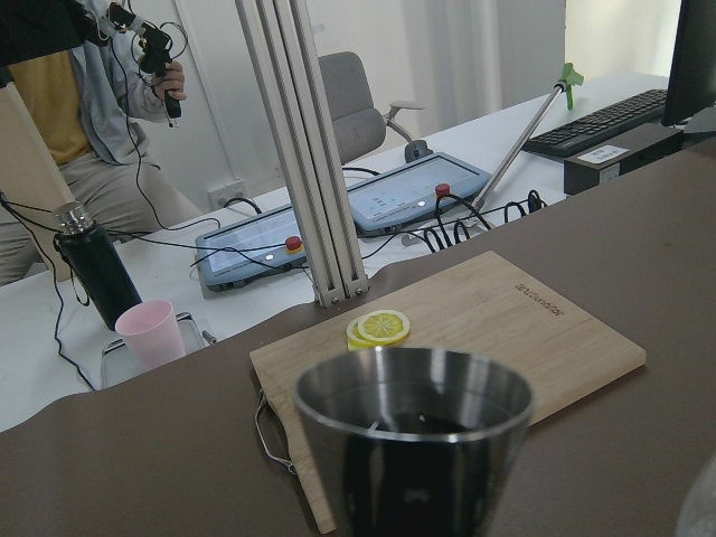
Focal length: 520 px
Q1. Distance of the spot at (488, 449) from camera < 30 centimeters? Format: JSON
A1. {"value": true}

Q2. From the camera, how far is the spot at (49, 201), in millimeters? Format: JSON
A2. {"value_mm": 1049}

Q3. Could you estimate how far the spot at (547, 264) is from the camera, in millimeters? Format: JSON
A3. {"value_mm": 646}

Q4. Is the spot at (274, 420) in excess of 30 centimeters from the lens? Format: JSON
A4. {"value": true}

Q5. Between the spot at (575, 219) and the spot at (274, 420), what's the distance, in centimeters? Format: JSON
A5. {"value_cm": 48.8}

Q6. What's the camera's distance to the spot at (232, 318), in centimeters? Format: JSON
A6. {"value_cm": 87.3}

